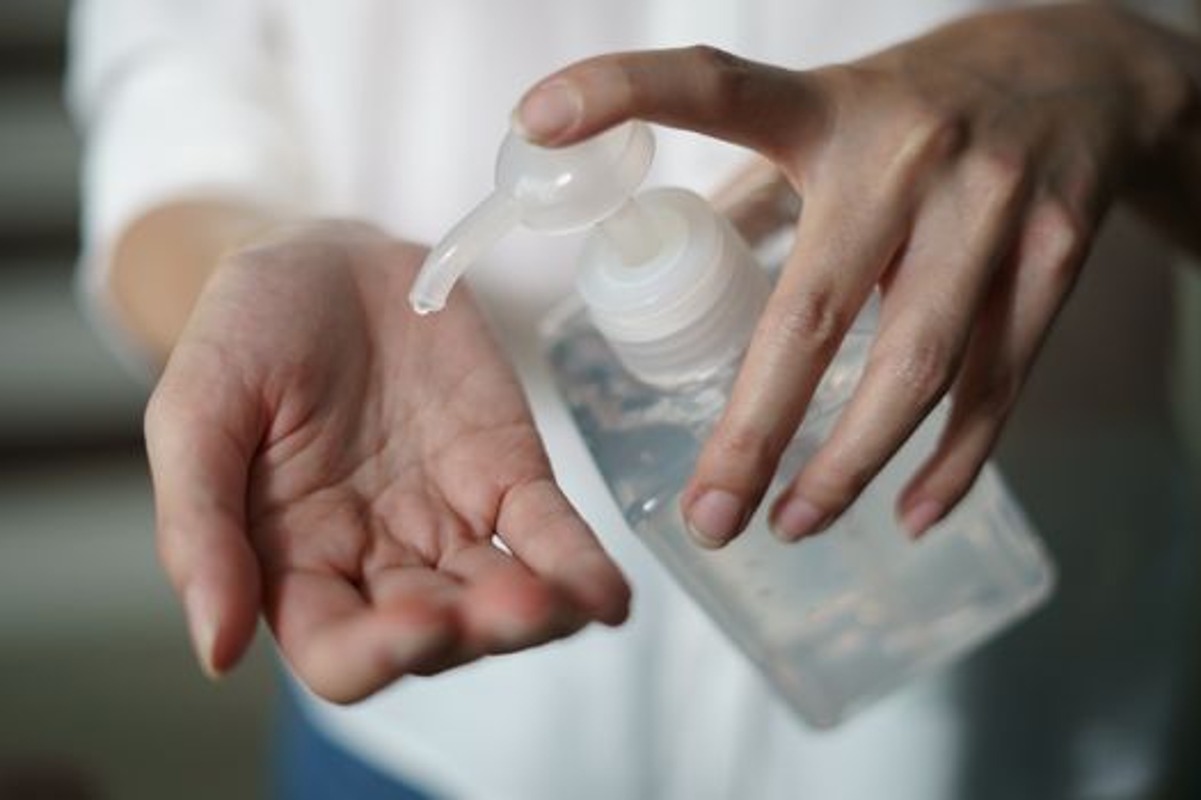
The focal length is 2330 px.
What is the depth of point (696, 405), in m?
0.461
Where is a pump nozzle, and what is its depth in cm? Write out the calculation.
Location: (547, 202)
Edge pixels: (410, 293), (653, 147)
Apparent size = √((653 − 410)² + (293 − 147)²) = 283 px
True size ≈ 5.0 cm
Depth = focal length × true size ÷ apparent size = 2330 × 5.0 ÷ 283 = 41.2 cm
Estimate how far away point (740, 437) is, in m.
0.420
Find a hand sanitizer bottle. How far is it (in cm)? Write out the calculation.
Location: (680, 394)
Edge pixels: (502, 147), (941, 664)
Apparent size = √((941 − 502)² + (664 − 147)²) = 678 px
True size ≈ 14.1 cm
Depth = focal length × true size ÷ apparent size = 2330 × 14.1 ÷ 678 = 48.5 cm
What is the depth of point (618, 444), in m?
0.483
